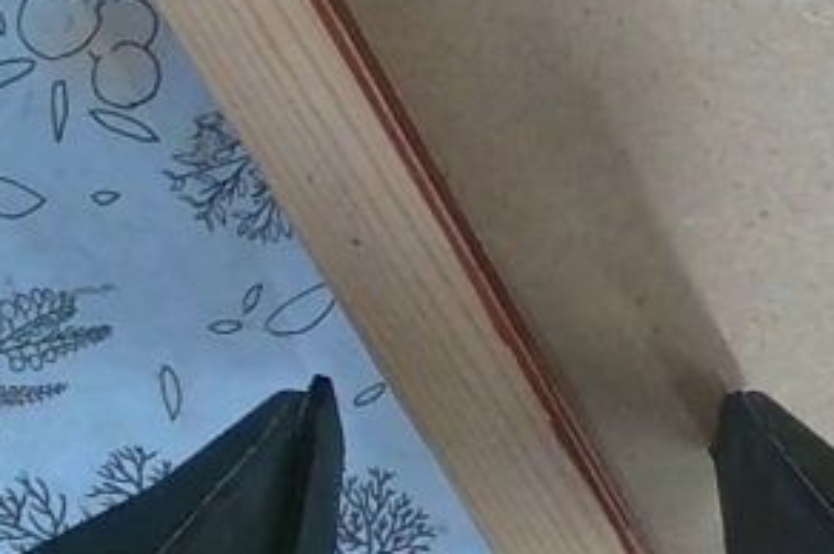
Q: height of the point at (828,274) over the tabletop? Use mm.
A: Its height is 0 mm.
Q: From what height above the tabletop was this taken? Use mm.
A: It's 143 mm up.
